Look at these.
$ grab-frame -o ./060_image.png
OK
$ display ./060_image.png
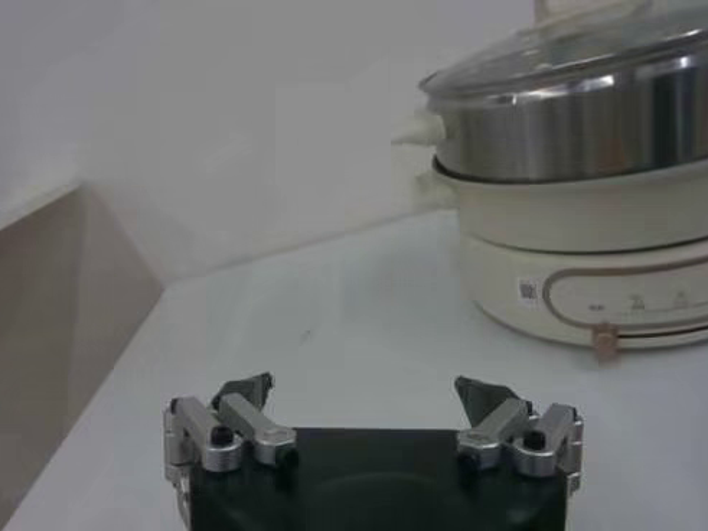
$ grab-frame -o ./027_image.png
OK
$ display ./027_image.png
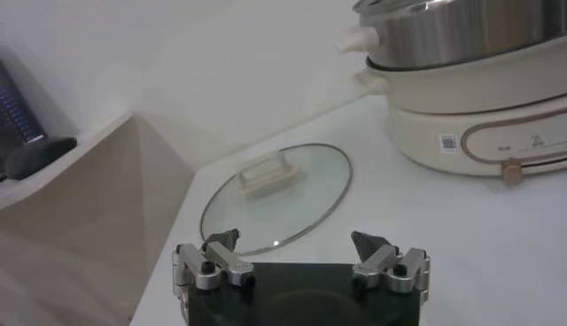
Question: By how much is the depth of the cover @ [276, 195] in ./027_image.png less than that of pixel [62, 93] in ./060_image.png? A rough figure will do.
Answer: 16 centimeters

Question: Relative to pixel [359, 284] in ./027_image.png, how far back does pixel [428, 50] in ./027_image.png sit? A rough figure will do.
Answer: about 14 centimeters

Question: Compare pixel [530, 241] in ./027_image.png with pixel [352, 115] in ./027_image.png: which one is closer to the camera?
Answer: pixel [530, 241] in ./027_image.png

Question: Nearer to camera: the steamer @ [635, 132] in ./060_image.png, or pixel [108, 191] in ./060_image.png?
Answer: the steamer @ [635, 132] in ./060_image.png

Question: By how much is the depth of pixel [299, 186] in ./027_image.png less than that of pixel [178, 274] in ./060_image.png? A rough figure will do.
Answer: 29 centimeters

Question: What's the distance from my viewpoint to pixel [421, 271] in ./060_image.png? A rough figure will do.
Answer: about 57 centimeters

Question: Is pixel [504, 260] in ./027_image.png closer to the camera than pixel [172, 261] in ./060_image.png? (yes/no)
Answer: yes

